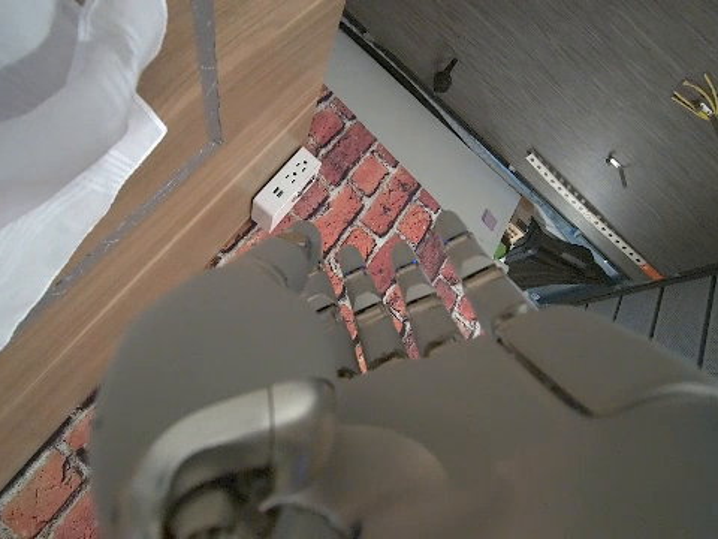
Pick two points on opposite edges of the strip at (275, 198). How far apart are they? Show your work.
True size ≈ 15.7 cm
Edges: (255, 223), (313, 154)
Apparent size = √((313 − 255)² + (223 − 154)²) = 90 px
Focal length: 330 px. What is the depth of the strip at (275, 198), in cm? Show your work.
Distance from the camera = focal length × true size / apparent size = 330 × 15.7 / 90 = 57.6 cm
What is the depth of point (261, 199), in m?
0.56
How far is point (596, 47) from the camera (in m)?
1.21
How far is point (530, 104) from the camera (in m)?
1.47
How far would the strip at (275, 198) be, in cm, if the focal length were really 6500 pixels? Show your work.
Distance from the camera = focal length × true size / apparent size = 6500 × 15.7 / 90 = 1133.9 cm
